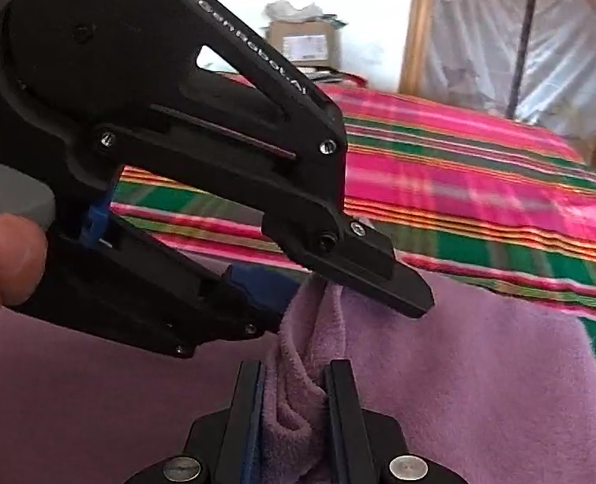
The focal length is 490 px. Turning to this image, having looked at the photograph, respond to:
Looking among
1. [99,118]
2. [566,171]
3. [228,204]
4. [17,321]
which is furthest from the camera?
[566,171]

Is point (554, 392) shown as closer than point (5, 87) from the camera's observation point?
No

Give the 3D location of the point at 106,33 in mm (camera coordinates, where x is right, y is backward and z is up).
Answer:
(-42, -95, 46)

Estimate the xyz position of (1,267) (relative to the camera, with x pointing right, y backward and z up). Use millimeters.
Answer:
(-61, -87, -5)

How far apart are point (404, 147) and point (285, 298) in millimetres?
371

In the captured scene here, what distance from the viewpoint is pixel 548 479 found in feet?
0.392

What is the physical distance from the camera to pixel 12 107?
0.092 meters

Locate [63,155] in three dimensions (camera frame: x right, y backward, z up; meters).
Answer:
(-0.054, -0.102, 0.020)

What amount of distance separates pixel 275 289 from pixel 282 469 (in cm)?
6.7

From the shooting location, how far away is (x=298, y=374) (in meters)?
0.113

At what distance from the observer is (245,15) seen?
148.2 centimetres

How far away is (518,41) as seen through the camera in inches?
63.32

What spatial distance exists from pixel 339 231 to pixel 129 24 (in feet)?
0.253

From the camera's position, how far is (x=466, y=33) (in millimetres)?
1632

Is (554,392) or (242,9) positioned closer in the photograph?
(554,392)

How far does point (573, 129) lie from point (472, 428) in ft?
6.513

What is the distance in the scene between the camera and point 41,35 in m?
0.091

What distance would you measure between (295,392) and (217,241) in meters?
0.190

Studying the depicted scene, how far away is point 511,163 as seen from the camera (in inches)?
19.31

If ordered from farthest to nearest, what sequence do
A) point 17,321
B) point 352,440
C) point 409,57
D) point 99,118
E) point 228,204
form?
point 409,57
point 228,204
point 17,321
point 99,118
point 352,440

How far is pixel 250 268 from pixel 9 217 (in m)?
0.085

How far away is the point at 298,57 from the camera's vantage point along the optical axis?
1.388 m

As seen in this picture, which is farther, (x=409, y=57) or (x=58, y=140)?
(x=409, y=57)
